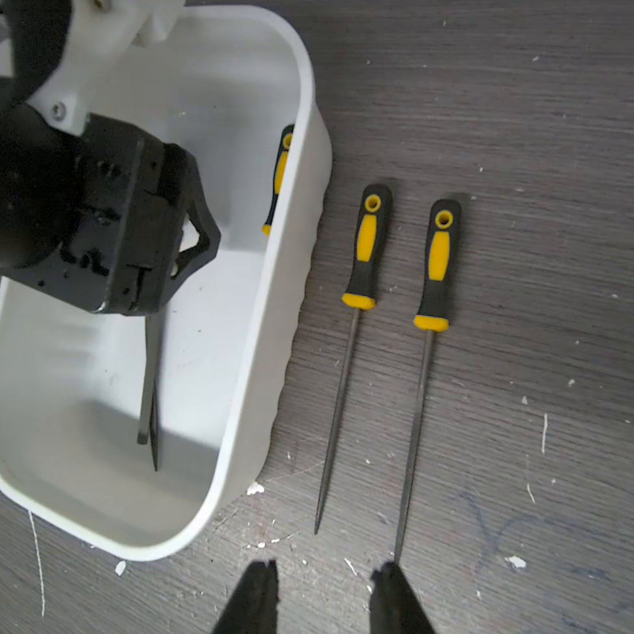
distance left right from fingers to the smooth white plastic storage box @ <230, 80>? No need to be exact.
6 centimeters left
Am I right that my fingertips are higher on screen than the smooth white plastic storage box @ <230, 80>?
no
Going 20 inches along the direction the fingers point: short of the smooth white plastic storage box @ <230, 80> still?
no
